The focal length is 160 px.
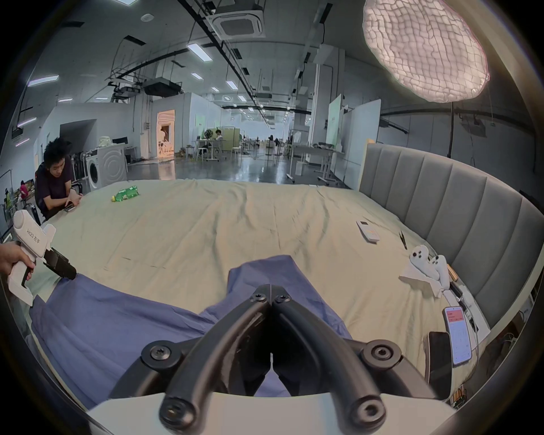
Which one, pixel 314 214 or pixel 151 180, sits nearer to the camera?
pixel 314 214

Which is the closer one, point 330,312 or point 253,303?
point 253,303

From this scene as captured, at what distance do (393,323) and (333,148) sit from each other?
12.315 ft

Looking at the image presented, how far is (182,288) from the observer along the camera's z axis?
0.26 m

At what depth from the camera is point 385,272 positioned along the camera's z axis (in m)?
0.34

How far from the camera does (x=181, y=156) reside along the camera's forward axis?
19.346 ft

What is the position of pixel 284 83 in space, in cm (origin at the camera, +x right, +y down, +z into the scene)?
(58.7, -625.4, 579.4)

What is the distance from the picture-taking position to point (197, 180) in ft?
3.12

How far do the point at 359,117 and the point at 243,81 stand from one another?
19.702 ft

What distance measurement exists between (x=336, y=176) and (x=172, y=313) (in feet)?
13.99

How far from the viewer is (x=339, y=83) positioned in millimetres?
4250

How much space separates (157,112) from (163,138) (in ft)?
4.33

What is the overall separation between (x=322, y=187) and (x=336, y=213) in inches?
15.90

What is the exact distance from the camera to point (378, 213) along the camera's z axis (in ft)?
2.20

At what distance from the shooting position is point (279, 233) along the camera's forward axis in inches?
18.47

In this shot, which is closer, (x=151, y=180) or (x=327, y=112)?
(x=151, y=180)

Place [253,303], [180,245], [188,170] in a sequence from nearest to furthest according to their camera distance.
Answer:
1. [253,303]
2. [180,245]
3. [188,170]

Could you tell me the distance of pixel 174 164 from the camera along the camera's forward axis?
4630 millimetres

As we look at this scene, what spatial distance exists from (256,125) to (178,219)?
708.5 cm

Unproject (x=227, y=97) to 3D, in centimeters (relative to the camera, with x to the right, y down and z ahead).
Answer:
(-207.1, -559.3, 592.8)

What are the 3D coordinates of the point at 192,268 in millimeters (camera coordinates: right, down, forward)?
(-173, 109, 311)

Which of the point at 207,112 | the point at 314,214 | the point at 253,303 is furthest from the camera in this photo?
the point at 207,112

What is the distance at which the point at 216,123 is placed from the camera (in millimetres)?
6303
